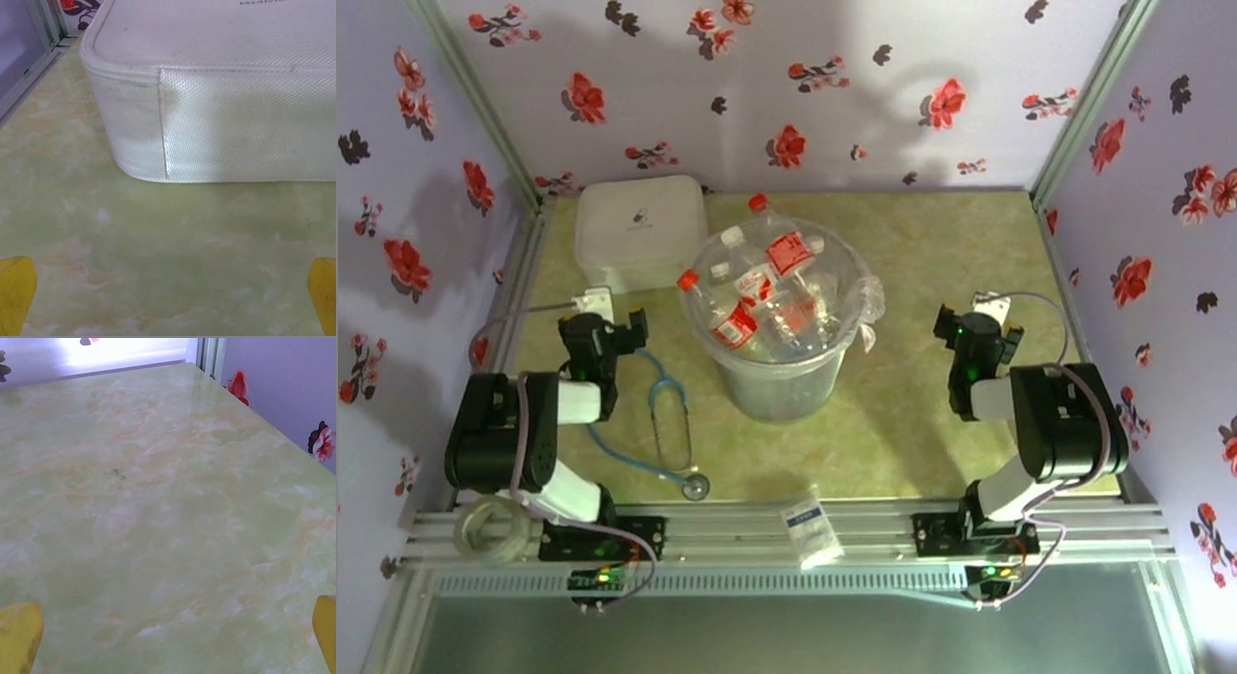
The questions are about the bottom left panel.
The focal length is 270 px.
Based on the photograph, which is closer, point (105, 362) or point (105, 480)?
point (105, 480)

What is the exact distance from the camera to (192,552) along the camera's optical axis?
19.2 centimetres

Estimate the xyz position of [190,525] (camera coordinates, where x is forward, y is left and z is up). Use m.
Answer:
(0.208, -0.017, -0.015)

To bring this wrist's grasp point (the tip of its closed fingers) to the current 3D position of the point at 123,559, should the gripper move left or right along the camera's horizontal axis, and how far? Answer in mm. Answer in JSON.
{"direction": "left", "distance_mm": 34}

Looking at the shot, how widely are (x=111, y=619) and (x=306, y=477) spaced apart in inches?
8.15

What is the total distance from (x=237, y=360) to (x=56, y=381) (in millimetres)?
273

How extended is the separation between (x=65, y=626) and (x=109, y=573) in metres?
0.04

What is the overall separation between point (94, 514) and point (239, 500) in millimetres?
118

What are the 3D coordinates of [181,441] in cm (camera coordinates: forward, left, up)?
(28.4, -1.4, 6.7)

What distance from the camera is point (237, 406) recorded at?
338mm

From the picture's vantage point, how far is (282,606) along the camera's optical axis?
166mm

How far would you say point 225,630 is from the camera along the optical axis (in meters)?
0.16

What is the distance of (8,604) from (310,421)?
0.35 metres

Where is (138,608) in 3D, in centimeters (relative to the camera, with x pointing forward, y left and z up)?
(16.4, 1.7, -6.2)

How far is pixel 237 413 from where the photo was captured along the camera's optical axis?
0.33m

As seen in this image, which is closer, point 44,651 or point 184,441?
point 44,651

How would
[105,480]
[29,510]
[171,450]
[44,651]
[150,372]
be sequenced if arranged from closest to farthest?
[44,651] → [29,510] → [105,480] → [171,450] → [150,372]

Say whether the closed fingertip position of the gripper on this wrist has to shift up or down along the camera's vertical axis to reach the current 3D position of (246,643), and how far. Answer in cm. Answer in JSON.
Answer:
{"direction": "down", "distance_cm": 4.1}

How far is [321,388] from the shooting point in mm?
297

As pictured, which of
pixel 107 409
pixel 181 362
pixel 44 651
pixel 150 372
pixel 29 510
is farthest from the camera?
pixel 181 362

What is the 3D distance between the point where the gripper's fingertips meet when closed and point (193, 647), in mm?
71

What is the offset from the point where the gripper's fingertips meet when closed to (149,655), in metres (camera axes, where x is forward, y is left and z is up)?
(0.054, 0.013, -0.044)

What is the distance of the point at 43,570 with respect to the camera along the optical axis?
0.18 meters

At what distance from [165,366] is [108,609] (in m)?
0.38

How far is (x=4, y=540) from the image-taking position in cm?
19.7

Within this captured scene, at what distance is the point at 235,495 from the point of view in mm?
232

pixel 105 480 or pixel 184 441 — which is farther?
pixel 184 441
